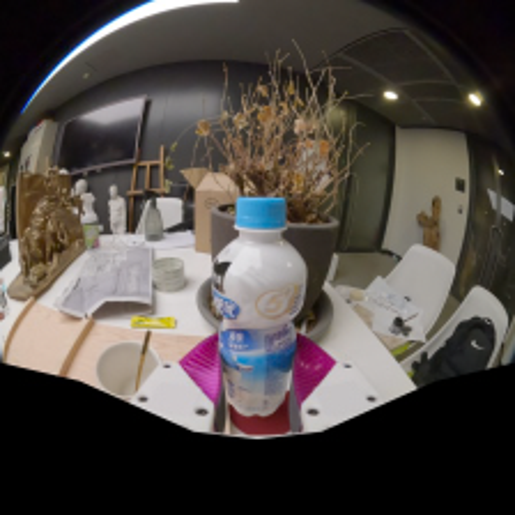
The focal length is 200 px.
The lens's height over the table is twenty-six centimetres.
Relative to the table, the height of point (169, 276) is four centimetres.
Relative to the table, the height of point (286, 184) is twenty-five centimetres.
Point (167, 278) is three centimetres above the table.
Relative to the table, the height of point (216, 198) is eighteen centimetres.
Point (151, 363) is six centimetres above the table.
